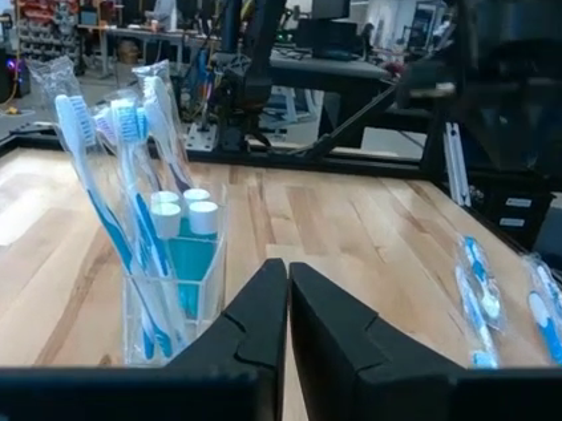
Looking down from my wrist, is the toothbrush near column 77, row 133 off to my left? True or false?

true

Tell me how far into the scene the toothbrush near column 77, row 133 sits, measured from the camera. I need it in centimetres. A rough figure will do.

23 centimeters

